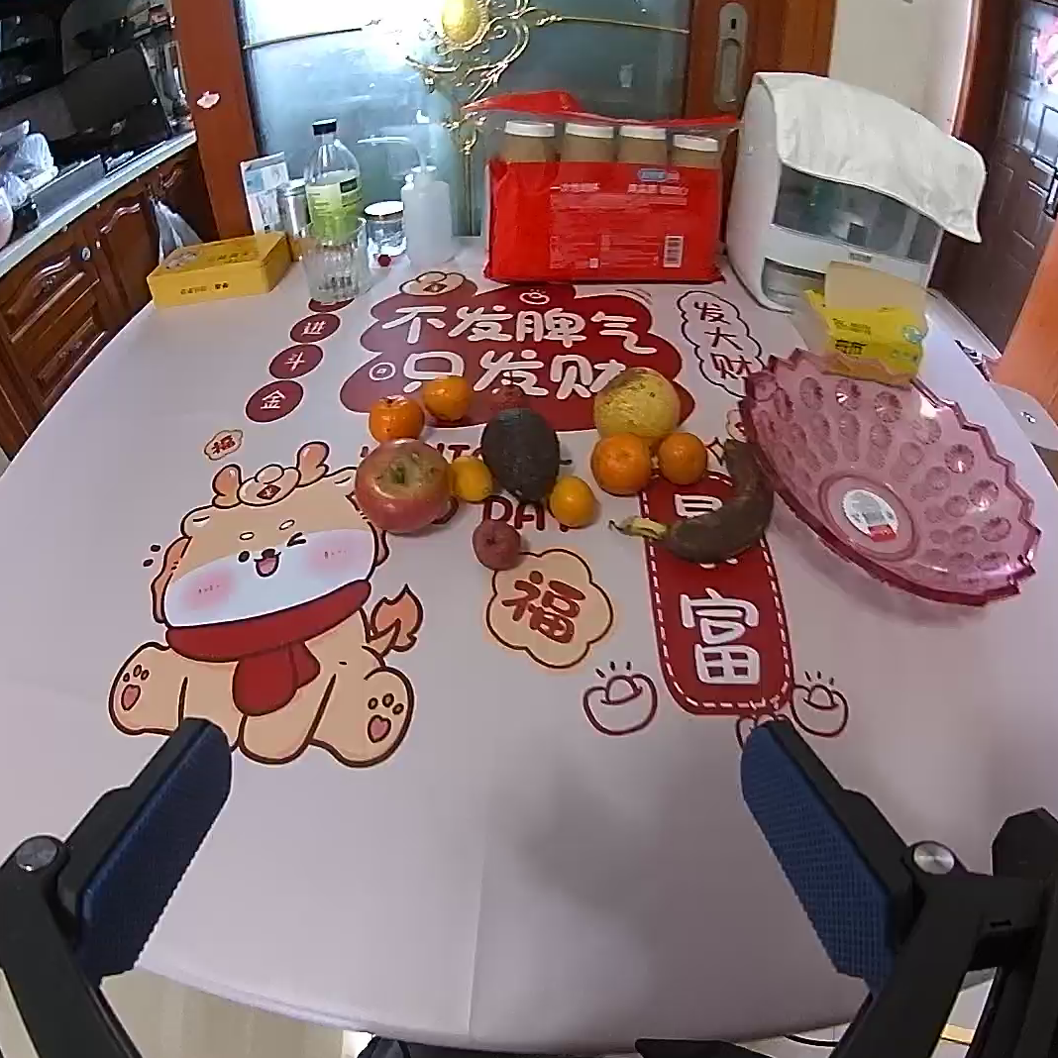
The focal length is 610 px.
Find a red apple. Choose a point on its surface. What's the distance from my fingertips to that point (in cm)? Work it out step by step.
Where the fingertips would meet: pixel (477, 712), depth ≈ 13.1 cm
Red apple: pixel (402, 482), depth ≈ 40.0 cm
Ahead = object depth − fingertip depth = 40.0 − 13.1 = 26.9 cm
Right of the fingertips ≈ -5.0 cm
Down from the fingertips ≈ -8.1 cm
Total distance = √(ahead² + right² + down²) = √(26.9² + (-5.0)² + (-8.1)²) = 28.5 cm
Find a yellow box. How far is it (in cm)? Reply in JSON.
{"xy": [232, 267], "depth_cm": 67.0}
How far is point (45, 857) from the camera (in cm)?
6.3
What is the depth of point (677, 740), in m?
0.33
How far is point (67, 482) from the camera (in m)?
0.49
